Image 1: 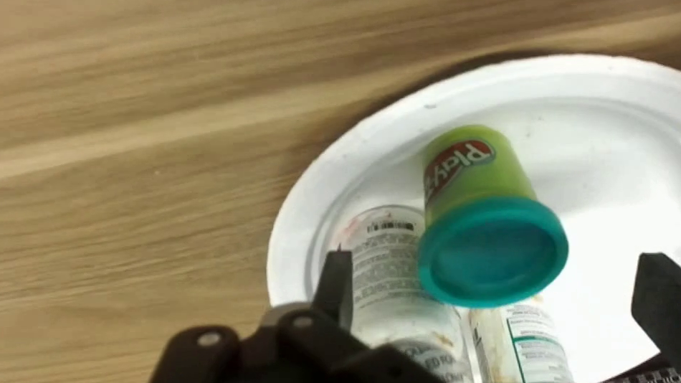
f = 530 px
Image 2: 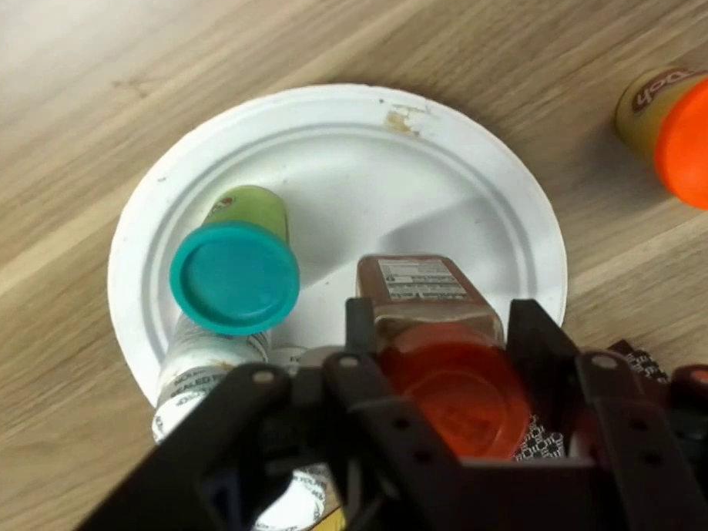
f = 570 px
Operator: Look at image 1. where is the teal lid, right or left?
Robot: right
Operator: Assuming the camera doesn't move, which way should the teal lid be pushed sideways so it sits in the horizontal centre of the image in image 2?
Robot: right
